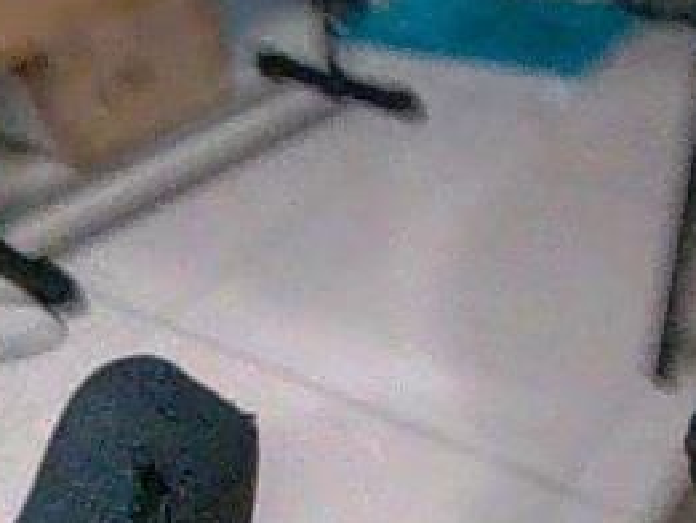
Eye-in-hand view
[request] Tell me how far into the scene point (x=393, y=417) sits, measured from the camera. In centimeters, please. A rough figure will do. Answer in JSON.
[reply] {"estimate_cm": 111}
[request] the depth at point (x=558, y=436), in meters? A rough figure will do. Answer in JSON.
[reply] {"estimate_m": 1.06}
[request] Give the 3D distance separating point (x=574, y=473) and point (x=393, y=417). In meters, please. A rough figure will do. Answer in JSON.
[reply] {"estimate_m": 0.20}
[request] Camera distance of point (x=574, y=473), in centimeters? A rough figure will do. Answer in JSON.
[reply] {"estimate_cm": 102}
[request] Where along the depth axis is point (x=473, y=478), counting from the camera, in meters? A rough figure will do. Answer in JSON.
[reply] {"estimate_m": 1.03}
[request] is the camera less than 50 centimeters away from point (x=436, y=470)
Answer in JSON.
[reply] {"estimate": false}
